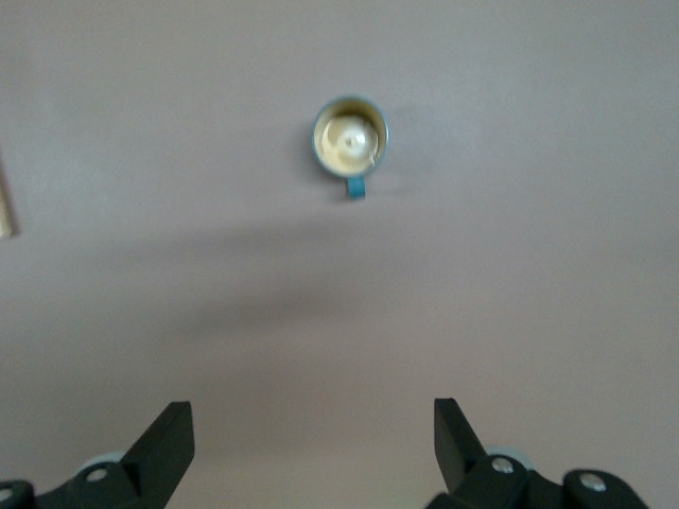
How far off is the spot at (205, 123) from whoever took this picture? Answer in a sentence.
The z-distance from the camera to the spot at (205, 123) is 51.7 cm.
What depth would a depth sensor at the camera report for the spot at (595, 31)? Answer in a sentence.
From where the picture was taken, the spot at (595, 31) is about 48.6 cm away.
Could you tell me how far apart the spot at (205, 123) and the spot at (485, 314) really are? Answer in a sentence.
Taking depth into account, the spot at (205, 123) and the spot at (485, 314) are 44.7 cm apart.
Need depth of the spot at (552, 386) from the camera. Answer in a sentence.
From where the picture was taken, the spot at (552, 386) is about 58.1 cm away.
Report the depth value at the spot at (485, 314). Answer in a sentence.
From the viewpoint of this photo, the spot at (485, 314) is 56.1 cm away.
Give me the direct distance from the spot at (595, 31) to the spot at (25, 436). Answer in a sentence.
The spot at (595, 31) and the spot at (25, 436) sit about 95.8 cm from each other.
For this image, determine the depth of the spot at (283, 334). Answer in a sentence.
The range from the camera to the spot at (283, 334) is 57.3 cm.
